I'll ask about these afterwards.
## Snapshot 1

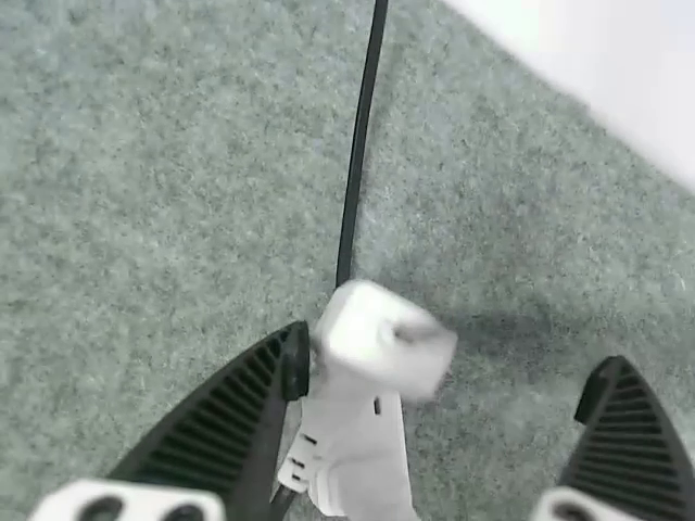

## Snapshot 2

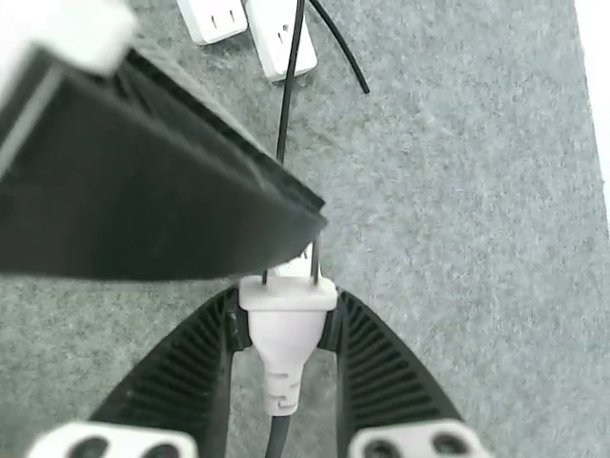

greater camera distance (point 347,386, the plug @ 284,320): the plug @ 284,320
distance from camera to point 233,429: 0.26m
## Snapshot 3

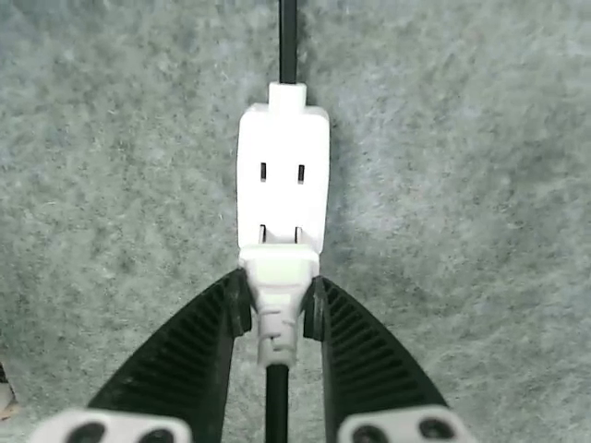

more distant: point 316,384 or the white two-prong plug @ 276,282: point 316,384
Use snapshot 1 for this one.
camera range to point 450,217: 0.20m
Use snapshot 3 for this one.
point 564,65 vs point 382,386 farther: point 564,65
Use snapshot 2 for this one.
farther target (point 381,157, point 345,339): point 381,157
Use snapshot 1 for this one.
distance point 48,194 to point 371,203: 0.11m
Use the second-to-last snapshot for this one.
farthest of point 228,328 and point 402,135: point 402,135
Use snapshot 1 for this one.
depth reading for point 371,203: 0.19m
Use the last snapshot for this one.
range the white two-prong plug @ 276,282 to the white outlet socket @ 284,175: 0.03m
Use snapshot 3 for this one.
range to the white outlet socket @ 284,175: 0.13m
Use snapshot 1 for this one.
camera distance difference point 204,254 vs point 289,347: 0.06m
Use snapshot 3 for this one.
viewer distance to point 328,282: 0.13m
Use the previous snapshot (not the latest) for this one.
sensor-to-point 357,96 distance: 0.31m
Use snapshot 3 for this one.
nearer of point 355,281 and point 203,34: point 203,34
